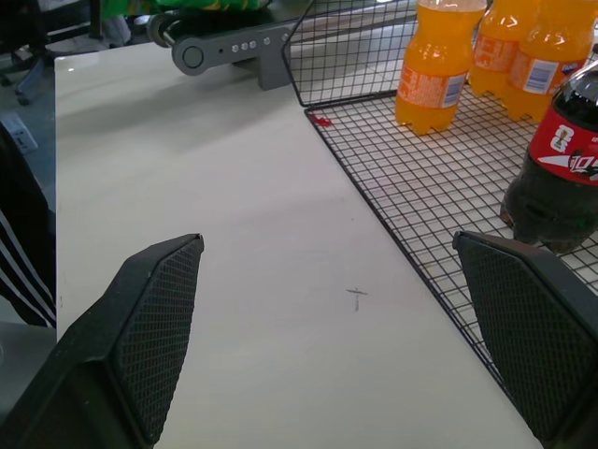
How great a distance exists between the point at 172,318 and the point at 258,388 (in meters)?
0.142

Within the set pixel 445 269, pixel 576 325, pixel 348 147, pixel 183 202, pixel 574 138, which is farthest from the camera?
pixel 348 147

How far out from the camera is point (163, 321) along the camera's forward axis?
7.3cm

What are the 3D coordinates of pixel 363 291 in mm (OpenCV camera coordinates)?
(46, 46, 247)

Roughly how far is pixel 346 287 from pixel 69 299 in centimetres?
18.4

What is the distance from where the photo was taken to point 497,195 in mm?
316

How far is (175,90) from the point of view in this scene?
458 millimetres

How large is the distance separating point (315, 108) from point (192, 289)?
1.184 feet

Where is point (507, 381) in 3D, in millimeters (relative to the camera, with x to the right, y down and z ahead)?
(46, 34, 78)

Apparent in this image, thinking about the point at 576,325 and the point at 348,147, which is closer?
the point at 576,325

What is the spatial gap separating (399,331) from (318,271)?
0.218 feet

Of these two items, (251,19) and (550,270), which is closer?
(550,270)

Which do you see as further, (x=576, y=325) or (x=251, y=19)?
(x=251, y=19)

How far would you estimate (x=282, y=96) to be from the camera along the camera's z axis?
44.2 cm

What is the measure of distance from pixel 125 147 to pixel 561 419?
39.4cm

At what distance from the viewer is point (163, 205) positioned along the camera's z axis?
308mm

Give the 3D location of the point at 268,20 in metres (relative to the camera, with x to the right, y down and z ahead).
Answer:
(-0.032, -0.237, 0.427)

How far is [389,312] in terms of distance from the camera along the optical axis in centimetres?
23.6

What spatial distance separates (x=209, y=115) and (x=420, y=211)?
0.834 feet

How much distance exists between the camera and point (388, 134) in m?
0.385

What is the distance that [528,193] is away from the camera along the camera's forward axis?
252 mm

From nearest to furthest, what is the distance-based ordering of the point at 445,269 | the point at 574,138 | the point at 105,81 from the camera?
the point at 574,138
the point at 445,269
the point at 105,81

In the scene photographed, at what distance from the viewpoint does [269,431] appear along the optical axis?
18.5cm
